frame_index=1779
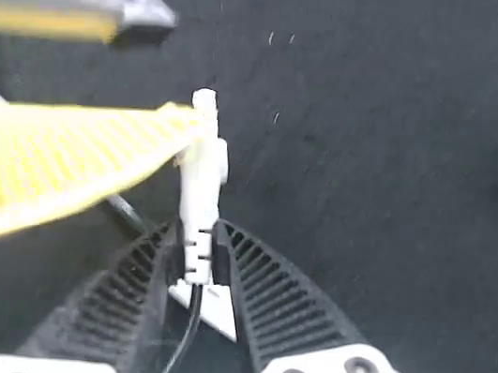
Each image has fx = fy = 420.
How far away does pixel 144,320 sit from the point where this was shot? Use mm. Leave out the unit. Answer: 86
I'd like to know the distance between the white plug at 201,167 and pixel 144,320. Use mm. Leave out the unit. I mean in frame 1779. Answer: 41
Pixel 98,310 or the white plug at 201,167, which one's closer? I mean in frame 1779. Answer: pixel 98,310
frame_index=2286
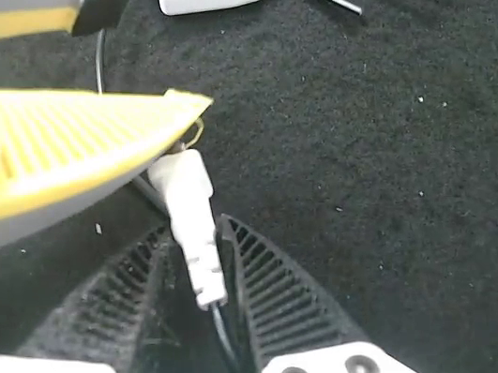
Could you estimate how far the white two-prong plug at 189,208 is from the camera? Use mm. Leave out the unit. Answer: 115
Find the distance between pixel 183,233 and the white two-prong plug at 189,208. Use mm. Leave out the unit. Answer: 7
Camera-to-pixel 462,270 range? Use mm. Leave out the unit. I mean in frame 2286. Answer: 183
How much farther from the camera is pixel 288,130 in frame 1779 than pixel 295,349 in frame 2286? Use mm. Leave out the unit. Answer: 129
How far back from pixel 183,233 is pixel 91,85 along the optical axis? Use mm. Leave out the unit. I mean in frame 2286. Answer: 76
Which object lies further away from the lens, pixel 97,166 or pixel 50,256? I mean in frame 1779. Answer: pixel 50,256
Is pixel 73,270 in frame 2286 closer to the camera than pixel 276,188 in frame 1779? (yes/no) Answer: yes
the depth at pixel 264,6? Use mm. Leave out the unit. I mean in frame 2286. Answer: 203
